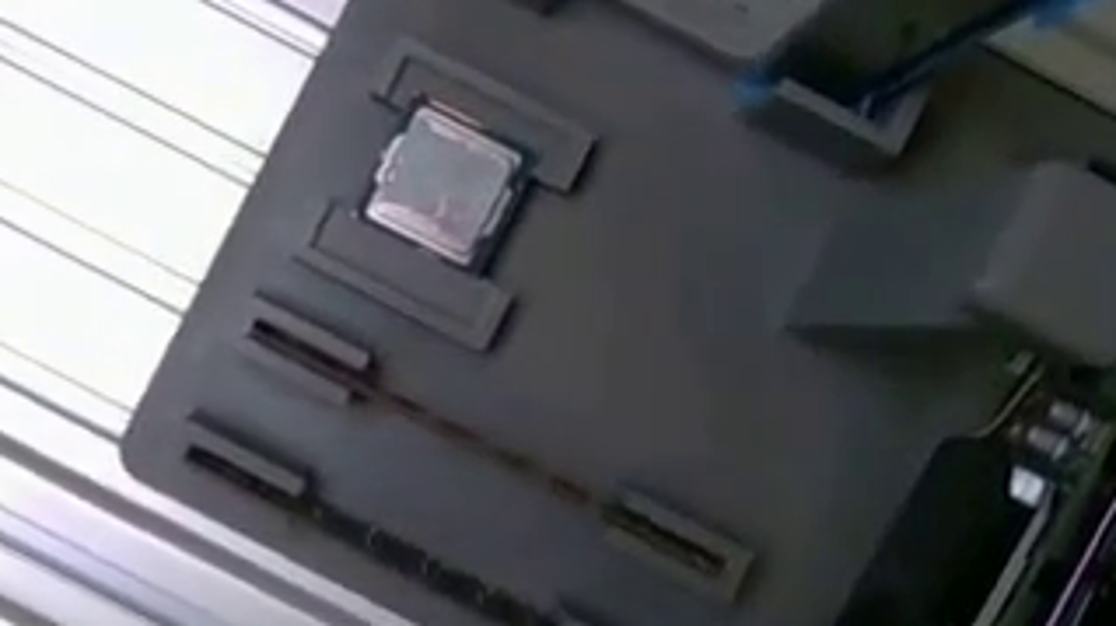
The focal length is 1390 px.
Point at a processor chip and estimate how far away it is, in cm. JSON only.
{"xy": [446, 187], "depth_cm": 35.9}
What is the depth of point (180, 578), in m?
0.379
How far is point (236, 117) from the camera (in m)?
0.376
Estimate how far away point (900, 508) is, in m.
0.346
